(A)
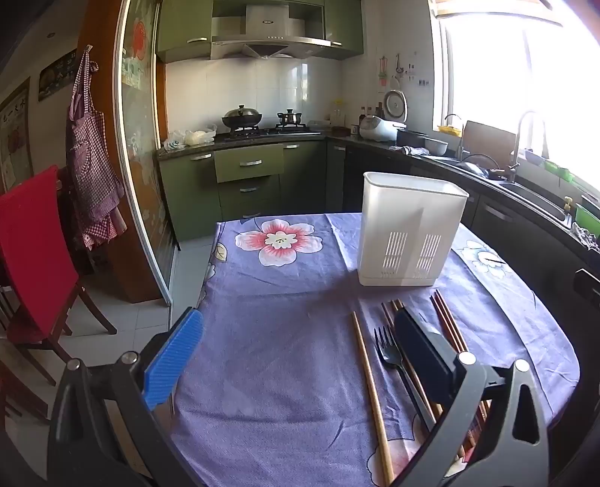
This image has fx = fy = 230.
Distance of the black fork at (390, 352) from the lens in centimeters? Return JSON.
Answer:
{"result_cm": 23.0}
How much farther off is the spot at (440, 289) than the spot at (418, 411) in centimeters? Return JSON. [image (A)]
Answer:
{"result_cm": 15.2}
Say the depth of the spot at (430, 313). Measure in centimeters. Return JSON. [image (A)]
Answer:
{"result_cm": 27.5}
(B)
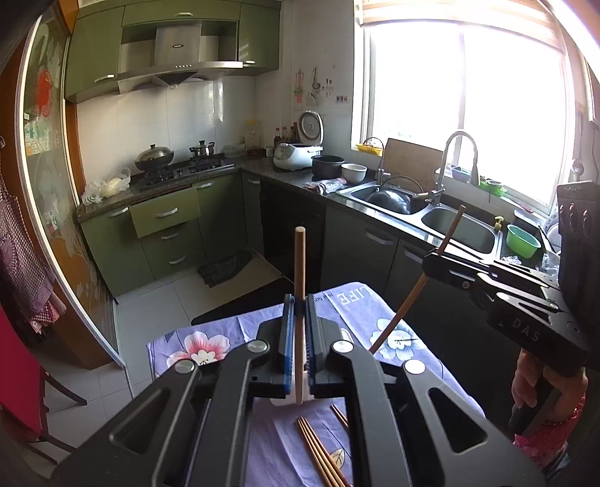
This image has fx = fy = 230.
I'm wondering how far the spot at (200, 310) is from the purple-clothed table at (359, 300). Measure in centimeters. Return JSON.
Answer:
{"result_cm": 124.5}
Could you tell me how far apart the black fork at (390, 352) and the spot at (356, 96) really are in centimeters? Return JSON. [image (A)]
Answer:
{"result_cm": 227.4}
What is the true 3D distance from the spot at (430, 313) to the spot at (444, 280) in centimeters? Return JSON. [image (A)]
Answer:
{"result_cm": 9.1}
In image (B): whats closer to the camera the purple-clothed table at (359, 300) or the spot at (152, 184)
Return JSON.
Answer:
{"result": "purple-clothed table at (359, 300)"}
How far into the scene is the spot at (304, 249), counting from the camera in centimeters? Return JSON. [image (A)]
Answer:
{"result_cm": 41.8}
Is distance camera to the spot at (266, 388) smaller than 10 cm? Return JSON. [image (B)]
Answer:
{"result": true}
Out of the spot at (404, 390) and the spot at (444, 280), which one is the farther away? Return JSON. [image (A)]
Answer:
{"result": "spot at (444, 280)"}
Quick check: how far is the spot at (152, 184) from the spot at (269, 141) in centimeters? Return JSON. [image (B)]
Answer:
{"result_cm": 114.9}
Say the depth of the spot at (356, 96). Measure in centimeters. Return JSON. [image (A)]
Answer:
{"result_cm": 182.8}
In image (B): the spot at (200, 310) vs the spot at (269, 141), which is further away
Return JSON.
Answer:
{"result": "spot at (269, 141)"}
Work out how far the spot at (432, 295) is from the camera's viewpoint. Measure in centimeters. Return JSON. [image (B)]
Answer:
{"result_cm": 76.6}
